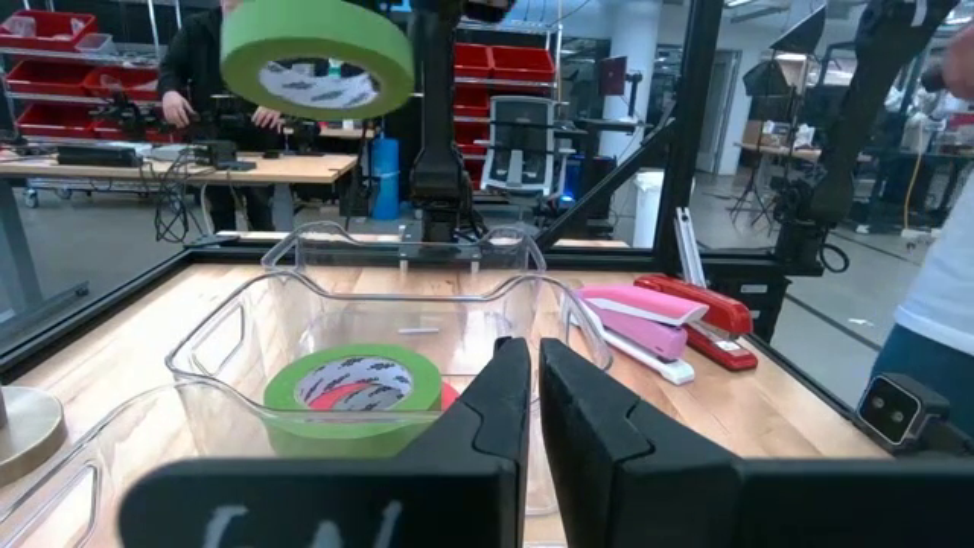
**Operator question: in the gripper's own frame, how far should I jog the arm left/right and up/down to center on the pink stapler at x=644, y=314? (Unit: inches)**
right 5.6 in and down 5.7 in

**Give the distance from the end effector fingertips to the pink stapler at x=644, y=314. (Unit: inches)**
16.1 in

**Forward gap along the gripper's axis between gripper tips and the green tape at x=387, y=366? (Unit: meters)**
0.236 m

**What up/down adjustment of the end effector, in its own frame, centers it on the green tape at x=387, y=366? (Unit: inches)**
down 5.4 in

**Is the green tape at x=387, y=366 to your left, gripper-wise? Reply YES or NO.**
YES

